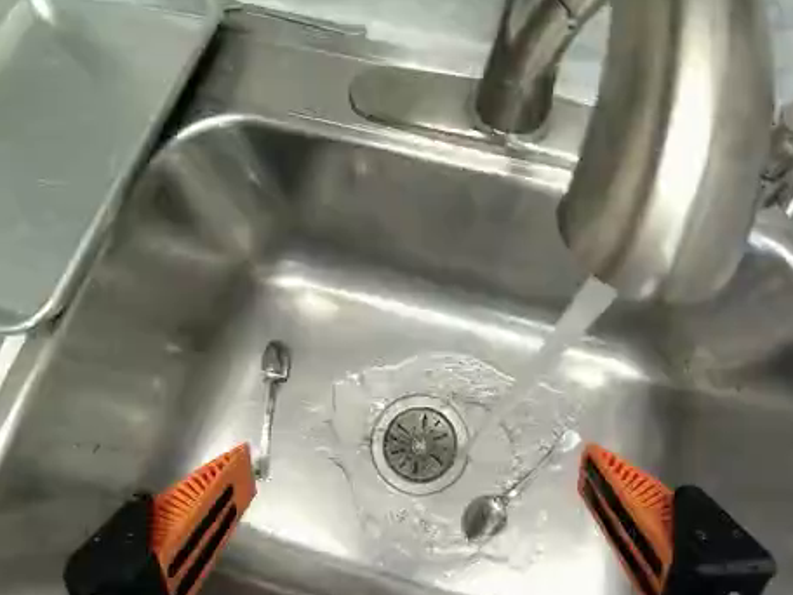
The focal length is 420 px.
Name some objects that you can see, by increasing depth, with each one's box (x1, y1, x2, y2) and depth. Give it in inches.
1. silver spoon: [461, 435, 563, 543]; 18.2 in
2. silver spoon: [254, 341, 290, 480]; 19.3 in

